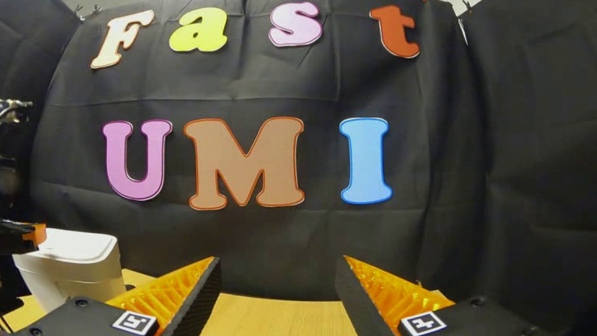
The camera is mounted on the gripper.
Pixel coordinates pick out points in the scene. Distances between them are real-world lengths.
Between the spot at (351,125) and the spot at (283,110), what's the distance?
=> approximately 21.4 centimeters
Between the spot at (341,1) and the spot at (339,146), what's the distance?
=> approximately 63.8 centimeters
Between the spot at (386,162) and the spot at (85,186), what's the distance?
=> approximately 104.8 centimeters
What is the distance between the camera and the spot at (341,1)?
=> approximately 79.4 centimeters
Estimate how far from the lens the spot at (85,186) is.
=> approximately 71.6 centimeters
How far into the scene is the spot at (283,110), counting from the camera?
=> approximately 76.8 centimeters
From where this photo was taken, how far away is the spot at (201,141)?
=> approximately 76.4 centimeters
